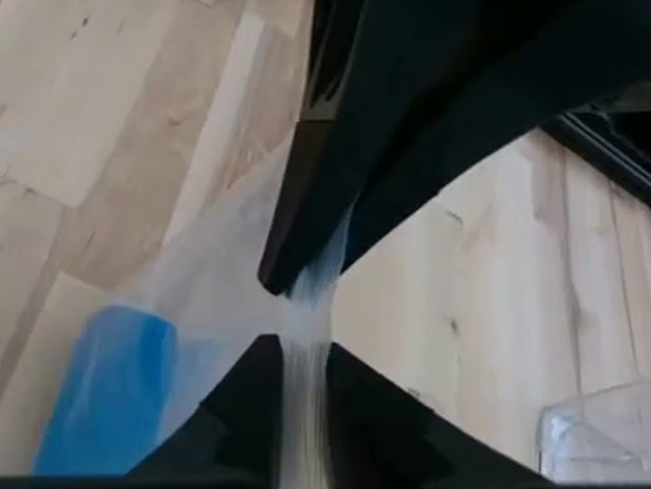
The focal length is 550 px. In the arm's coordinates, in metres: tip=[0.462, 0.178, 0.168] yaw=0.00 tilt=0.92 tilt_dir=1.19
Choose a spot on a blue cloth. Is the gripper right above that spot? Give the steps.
Blue cloth: pixel (100, 432)
Where the gripper would land: (118, 455)
Error right in the picture ≈ -0.008 m
Error up in the picture ≈ 0.009 m
Picture right, in the arm's axes = (cos(yaw), sin(yaw)) = (cos(0.00), sin(0.00)) = (1.000, 0.000)
Picture up, in the arm's axes = (-sin(yaw), cos(yaw)) = (0.000, 1.000)
Move = error right * picture right + error up * picture up = -0.008 * (1.000, 0.000) + 0.009 * (0.000, 1.000) = (-0.008, 0.009) m
Goal = tip + move = (0.462, 0.178) + (-0.008, 0.009) = (0.454, 0.187) m
Length of the move = sqrt((-0.008)^2 + 0.009^2) = 0.012 m
Lined up (within 0.02 m)? 0.012 < 0.02, so yes
